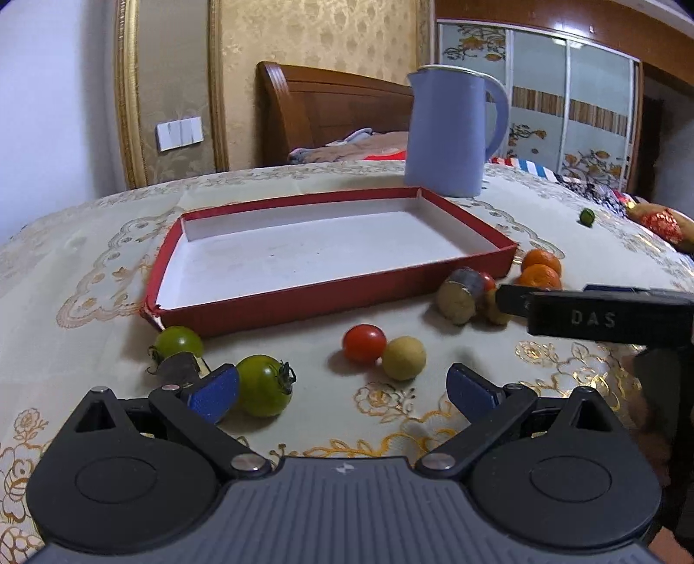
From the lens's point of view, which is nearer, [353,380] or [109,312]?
[353,380]

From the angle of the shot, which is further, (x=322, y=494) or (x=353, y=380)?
(x=353, y=380)

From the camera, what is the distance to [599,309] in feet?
0.365

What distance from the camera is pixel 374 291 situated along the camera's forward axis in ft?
0.817

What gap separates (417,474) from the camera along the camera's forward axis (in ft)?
0.187

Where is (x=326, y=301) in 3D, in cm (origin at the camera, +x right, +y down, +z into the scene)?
(-1.3, 1.0, 23.9)

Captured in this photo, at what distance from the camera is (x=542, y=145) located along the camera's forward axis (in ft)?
9.351

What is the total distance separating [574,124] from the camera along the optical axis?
250.0 centimetres

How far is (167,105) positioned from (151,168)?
215 mm

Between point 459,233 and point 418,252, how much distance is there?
0.238 ft

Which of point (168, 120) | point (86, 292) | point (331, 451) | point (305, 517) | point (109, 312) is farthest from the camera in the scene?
point (168, 120)

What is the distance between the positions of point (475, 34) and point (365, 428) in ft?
13.419

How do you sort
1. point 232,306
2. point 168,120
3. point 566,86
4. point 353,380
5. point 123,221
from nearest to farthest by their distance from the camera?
point 353,380 → point 232,306 → point 123,221 → point 168,120 → point 566,86

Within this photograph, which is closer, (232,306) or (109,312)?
(232,306)

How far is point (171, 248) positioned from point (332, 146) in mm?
1201

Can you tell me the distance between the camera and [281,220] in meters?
0.388

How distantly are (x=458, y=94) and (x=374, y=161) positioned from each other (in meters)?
0.325

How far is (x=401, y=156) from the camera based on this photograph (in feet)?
4.461

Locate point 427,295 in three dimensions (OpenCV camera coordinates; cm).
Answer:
(7.1, 0.6, 27.2)

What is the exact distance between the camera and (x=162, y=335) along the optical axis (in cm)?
17.7

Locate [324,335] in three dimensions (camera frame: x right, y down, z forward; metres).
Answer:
(-0.014, 0.033, 0.227)

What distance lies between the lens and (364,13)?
1558 millimetres

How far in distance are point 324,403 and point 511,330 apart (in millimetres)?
155
